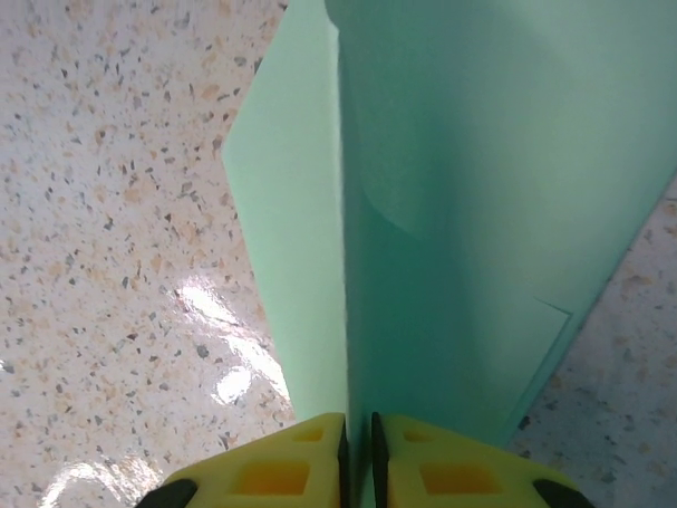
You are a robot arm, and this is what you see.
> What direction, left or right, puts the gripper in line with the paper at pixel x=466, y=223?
Right
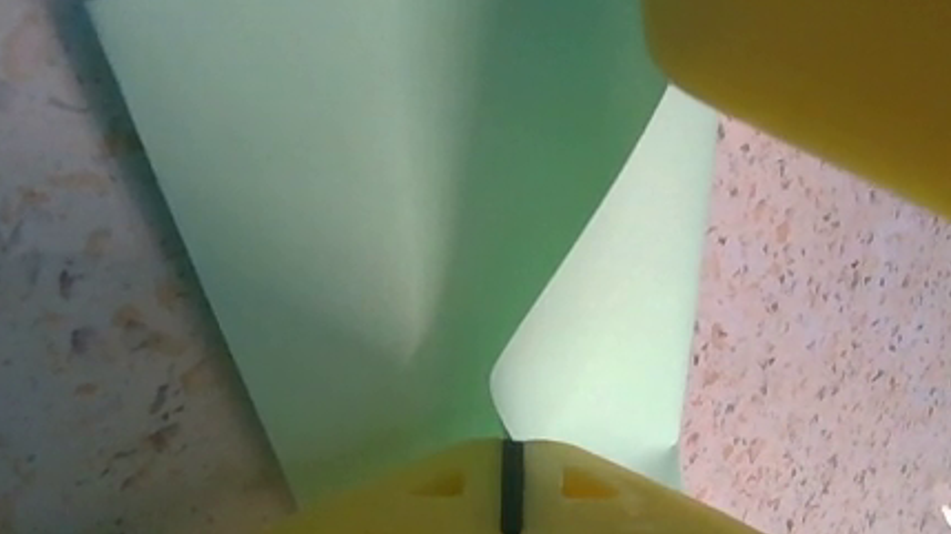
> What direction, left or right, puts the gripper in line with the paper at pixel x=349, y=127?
Left
